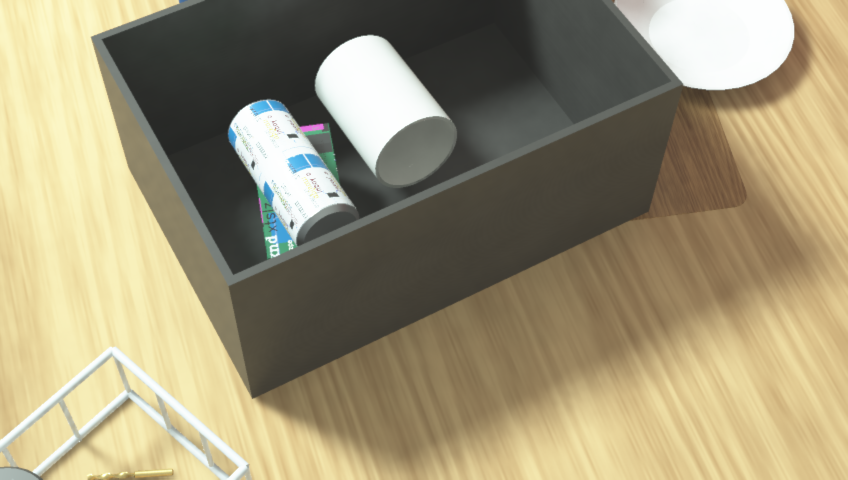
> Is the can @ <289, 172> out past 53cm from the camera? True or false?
True.
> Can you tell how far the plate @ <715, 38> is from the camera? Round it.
125cm.
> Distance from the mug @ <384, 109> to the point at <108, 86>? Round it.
22cm.
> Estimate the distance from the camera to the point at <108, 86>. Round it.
105cm.
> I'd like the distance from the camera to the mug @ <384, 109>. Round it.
105cm.
